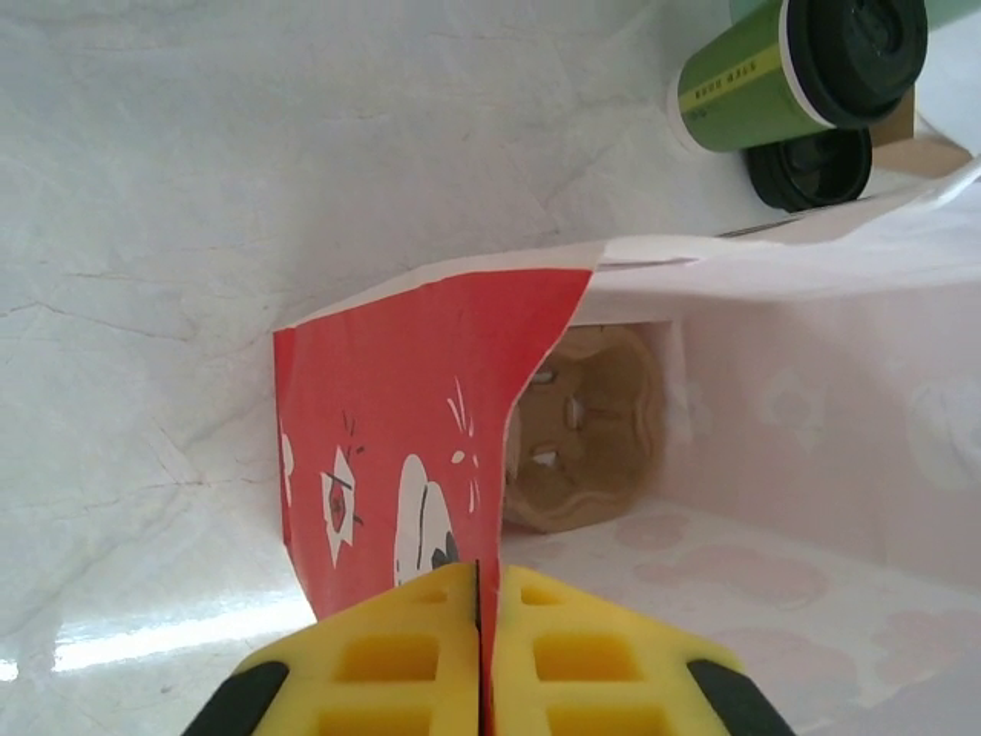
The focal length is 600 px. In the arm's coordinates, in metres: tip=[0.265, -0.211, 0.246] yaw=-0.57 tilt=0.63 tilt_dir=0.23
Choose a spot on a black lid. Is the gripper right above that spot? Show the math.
Black lid: at (822, 169)
Going straight down, the gripper lands at: (277, 440)
Offset right in the picture ≈ 0.372 m
Offset up in the picture ≈ 0.171 m
Picture right, in the arm's axes = (cos(yaw), sin(yaw)) = (cos(-0.57), sin(-0.57)) = (0.842, -0.540)
Picture up, in the arm's axes = (-sin(yaw), cos(yaw)) = (0.540, 0.842)
Move = offset right · picture right + offset up · picture up = 0.372 · (0.842, -0.540) + 0.171 · (0.540, 0.842) = (0.406, -0.057) m
New position = tip + move = (0.265, -0.211) + (0.406, -0.057) = (0.671, -0.268) m
Length of the move = √(0.406² + (-0.057)²) = 0.410 m
Lined up (within 0.02 m)? 0.410 ≥ 0.02, so no
